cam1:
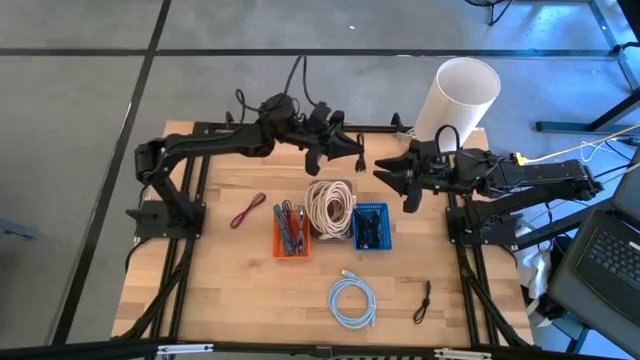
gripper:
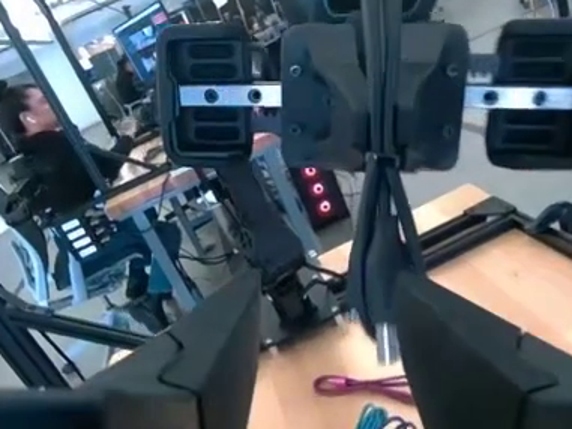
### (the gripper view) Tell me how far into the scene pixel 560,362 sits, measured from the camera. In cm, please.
Roughly 6.7cm.

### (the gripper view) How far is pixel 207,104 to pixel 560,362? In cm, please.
Roughly 18.3cm.

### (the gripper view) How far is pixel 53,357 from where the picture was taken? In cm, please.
Roughly 71.1cm.

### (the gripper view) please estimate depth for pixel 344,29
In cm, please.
Roughly 19.5cm.

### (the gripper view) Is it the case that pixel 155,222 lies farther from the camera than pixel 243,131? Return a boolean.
True

